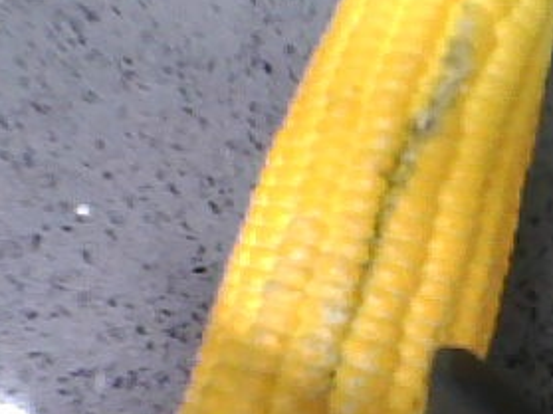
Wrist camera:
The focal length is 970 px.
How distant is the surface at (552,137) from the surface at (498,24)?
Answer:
4.8 centimetres
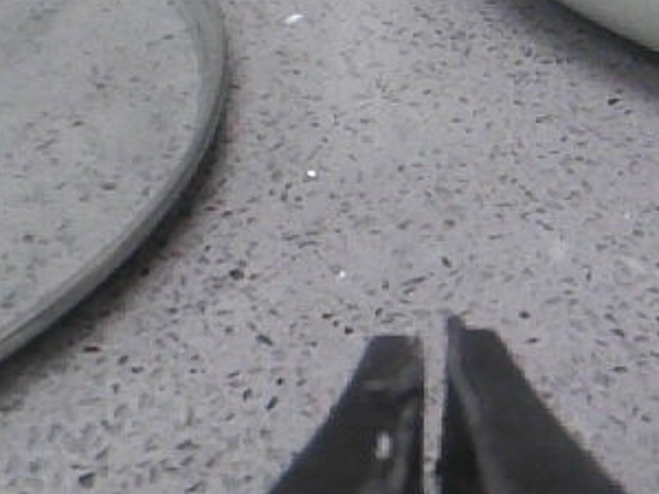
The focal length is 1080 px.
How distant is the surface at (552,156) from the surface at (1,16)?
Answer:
13.6 centimetres
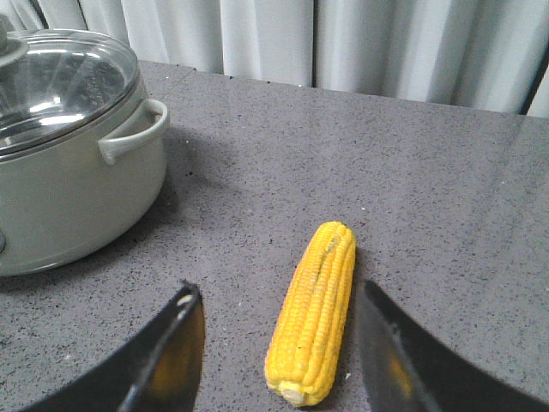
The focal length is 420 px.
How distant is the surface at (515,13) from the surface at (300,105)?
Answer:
29.3 centimetres
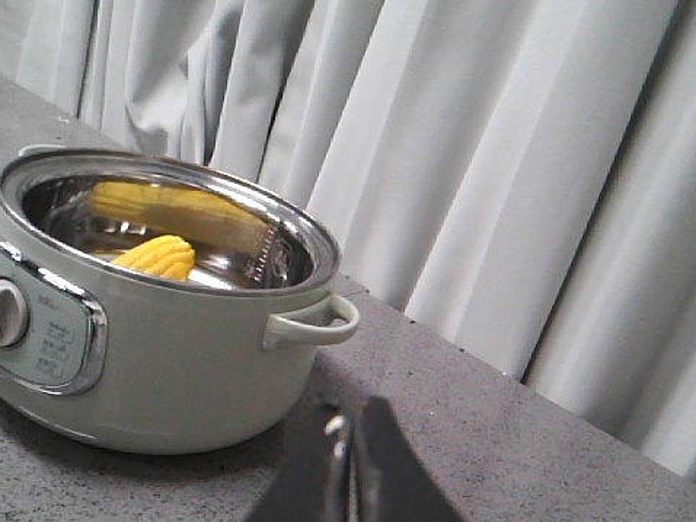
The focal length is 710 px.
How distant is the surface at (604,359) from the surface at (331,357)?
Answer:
27.5 centimetres
